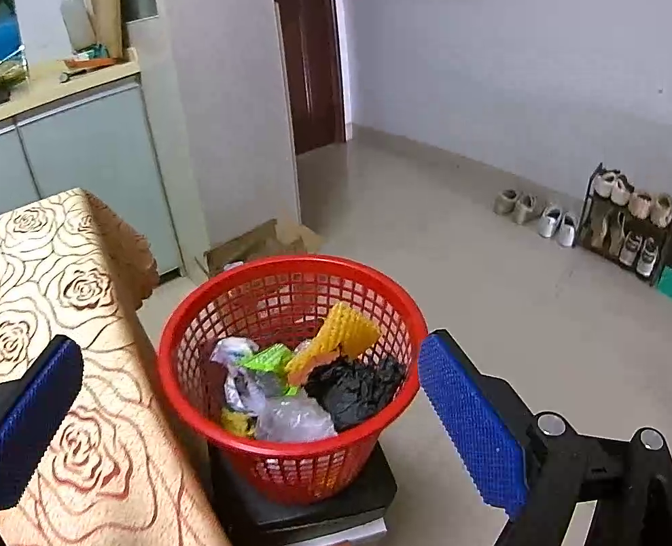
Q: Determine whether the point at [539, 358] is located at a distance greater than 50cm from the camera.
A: yes
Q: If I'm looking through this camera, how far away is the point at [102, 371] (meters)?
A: Depth: 0.271m.
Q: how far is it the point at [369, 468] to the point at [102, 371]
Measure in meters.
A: About 0.283m apart.
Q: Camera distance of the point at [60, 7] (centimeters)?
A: About 108.6cm.
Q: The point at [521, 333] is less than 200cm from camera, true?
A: yes
